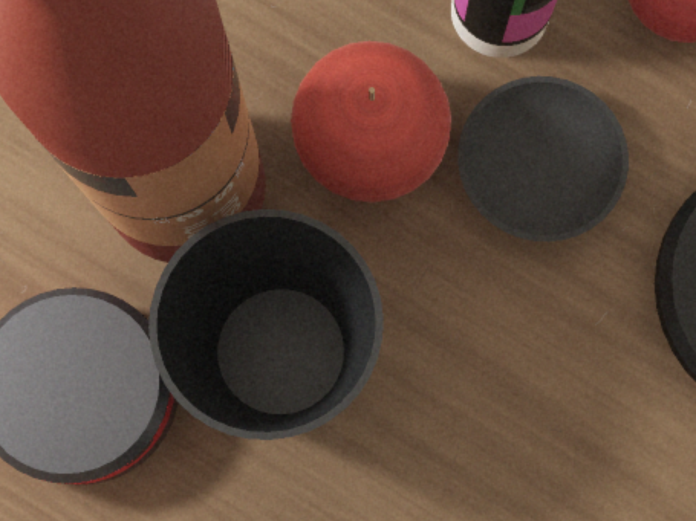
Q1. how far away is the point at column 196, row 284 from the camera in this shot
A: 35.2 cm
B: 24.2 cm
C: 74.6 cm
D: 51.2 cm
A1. D: 51.2 cm

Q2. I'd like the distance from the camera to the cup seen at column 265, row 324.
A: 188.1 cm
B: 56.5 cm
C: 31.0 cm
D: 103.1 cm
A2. B: 56.5 cm

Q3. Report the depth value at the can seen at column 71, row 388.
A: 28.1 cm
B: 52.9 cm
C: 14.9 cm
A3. B: 52.9 cm

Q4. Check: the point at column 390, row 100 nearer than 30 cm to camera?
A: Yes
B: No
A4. B: No

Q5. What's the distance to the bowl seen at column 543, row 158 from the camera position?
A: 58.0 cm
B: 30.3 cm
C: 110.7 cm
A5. A: 58.0 cm

